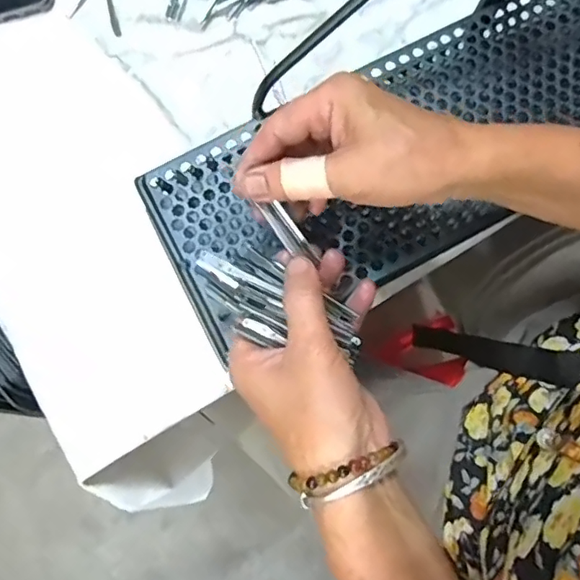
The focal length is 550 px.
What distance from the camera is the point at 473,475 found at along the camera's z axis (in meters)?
0.423

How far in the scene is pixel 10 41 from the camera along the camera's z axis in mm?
464

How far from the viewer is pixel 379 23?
46.7cm

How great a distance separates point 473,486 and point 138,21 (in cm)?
47.4

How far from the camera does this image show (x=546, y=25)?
39.2 centimetres

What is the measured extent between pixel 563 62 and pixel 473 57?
2.73 inches

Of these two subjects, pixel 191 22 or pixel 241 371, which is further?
pixel 191 22

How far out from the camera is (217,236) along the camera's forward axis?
0.371 meters

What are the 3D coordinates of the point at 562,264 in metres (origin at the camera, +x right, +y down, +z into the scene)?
(0.238, -0.023, 0.472)

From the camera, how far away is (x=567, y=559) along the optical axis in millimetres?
236

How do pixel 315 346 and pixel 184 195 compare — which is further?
pixel 184 195

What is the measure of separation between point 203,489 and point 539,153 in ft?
1.727

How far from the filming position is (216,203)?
374mm

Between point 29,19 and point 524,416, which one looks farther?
point 29,19

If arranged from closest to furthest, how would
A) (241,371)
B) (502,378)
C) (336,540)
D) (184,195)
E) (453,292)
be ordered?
(336,540)
(241,371)
(184,195)
(502,378)
(453,292)

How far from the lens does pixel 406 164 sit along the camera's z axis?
0.263 meters

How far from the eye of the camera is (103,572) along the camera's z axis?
0.950 meters

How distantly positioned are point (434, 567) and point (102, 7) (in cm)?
49.3

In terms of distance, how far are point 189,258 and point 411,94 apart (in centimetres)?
19.5

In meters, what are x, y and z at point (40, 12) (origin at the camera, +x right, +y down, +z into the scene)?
(-0.220, -0.245, 0.470)

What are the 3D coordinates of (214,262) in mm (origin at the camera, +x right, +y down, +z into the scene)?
(-51, -19, 367)

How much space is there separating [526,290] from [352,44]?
0.879ft

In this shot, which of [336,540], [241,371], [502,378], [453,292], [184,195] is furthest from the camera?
[453,292]
